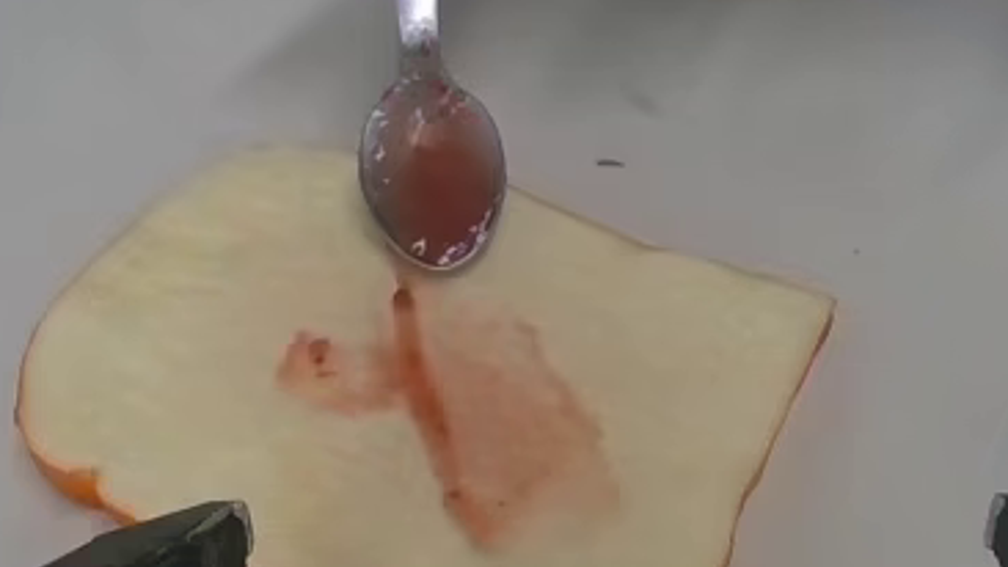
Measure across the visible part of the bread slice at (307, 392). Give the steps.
Real size: about 13.6 cm
Edges: (56, 303), (731, 542)
Size in pixels = sqrt((731 - 56)^2 + (542 - 303)^2) = 716 px
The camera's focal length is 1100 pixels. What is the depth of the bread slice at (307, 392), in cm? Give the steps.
Distance = focal length * real size / size in pixels = 1100 * 13.6 / 716 = 20.9 cm
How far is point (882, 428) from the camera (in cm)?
21.8
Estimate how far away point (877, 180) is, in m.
0.266
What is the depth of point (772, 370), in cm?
20.8
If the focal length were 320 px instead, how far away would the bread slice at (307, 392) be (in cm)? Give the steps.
Distance = focal length * real size / size in pixels = 320 * 13.6 / 716 = 6.1 cm
